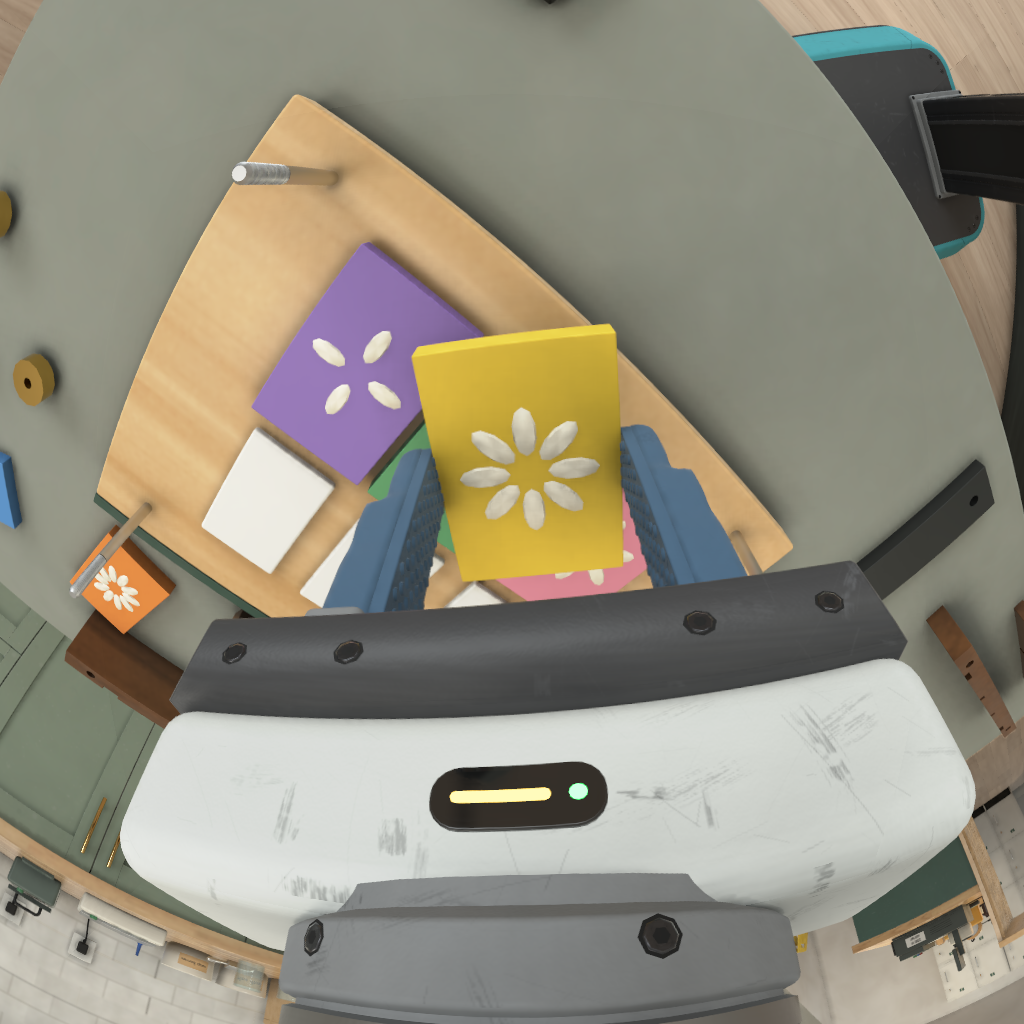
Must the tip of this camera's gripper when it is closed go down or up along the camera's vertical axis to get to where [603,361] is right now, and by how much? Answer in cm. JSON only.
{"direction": "up", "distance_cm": 2.6}

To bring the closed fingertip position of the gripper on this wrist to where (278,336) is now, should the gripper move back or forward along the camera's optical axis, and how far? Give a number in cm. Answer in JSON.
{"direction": "forward", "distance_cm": 2.6}

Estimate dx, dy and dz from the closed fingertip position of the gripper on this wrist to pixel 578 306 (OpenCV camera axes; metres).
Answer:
(0.022, -0.070, 0.042)

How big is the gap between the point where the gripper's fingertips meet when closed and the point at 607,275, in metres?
0.09

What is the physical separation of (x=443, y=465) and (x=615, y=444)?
0.05 m

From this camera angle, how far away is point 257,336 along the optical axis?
0.620 ft

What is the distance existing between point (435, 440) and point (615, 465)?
54 millimetres

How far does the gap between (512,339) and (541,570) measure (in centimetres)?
7.9

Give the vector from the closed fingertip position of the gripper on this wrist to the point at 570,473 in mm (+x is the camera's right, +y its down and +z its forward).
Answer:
(12, 3, -5)

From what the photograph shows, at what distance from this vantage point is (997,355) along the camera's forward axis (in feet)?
3.14

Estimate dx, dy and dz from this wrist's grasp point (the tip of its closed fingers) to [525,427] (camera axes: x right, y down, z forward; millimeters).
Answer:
(-1, -10, -13)

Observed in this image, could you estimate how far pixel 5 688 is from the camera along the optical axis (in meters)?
0.89

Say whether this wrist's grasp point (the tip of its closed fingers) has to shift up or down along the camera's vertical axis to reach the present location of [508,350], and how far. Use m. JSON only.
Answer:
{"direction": "up", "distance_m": 0.029}

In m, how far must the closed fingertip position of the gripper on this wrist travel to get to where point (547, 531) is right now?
0.02

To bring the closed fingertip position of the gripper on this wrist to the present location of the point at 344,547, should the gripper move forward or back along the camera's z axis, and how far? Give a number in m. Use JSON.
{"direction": "forward", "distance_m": 0.077}

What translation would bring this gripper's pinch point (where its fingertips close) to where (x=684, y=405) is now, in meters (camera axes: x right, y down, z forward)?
(0.073, -0.034, 0.066)

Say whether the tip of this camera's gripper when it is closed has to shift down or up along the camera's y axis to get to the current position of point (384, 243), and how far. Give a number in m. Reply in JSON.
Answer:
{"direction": "up", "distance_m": 0.082}

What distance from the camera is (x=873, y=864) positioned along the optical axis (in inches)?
1.51

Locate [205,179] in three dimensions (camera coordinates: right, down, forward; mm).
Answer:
(-131, -142, 169)

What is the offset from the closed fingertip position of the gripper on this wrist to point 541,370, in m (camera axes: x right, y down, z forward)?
(0.003, -0.024, -0.022)
